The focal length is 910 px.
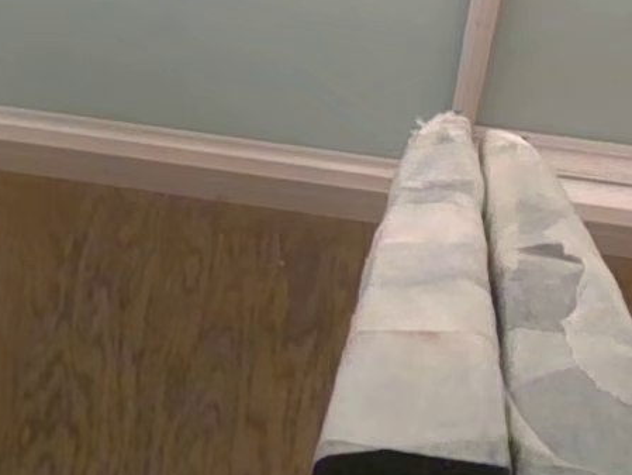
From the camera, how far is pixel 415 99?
630mm

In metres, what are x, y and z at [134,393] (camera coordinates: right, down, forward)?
(-0.136, 0.117, 0.704)

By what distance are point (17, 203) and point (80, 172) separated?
5.9 centimetres

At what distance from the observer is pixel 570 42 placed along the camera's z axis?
22.13 inches

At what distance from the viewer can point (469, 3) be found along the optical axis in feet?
1.81

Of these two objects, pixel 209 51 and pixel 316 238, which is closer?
pixel 209 51

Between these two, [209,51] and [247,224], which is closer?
[209,51]

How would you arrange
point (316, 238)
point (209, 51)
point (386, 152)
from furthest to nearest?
point (316, 238)
point (386, 152)
point (209, 51)

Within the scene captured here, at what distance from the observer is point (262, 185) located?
2.412ft

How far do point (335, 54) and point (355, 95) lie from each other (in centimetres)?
4.7

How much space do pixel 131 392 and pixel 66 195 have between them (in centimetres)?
18.1

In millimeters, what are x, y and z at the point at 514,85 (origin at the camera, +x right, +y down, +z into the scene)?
(136, -104, 608)

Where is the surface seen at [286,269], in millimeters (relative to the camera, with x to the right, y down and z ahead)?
(-22, 25, 740)

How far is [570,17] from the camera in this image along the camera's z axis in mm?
544

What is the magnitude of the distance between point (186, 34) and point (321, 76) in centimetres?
9.6

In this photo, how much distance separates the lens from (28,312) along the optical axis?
2.408 feet

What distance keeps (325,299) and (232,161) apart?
0.13m

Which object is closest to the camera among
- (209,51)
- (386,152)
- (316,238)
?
(209,51)

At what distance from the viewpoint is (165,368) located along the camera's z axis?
712mm

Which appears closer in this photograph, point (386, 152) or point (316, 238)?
point (386, 152)

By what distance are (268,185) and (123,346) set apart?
0.17 m

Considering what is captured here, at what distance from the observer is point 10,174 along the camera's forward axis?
78.4cm

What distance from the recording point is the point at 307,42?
0.59m
